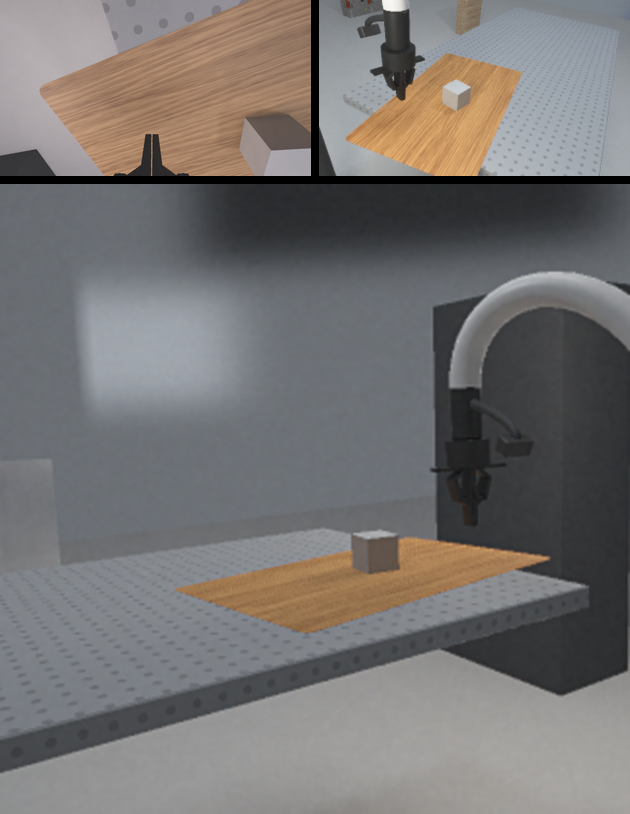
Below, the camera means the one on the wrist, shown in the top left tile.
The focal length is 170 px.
### Looking at this photo, what's the depth of the block seen at (276, 146), in cm? Digits only.
16.8

### How much deeper does the spot at (221, 159) sit in the image than the spot at (201, 3), in cm? Digits only.
8.8

### The spot at (201, 3) is how far from the block seen at (276, 146), in cm? Digits only.
15.6

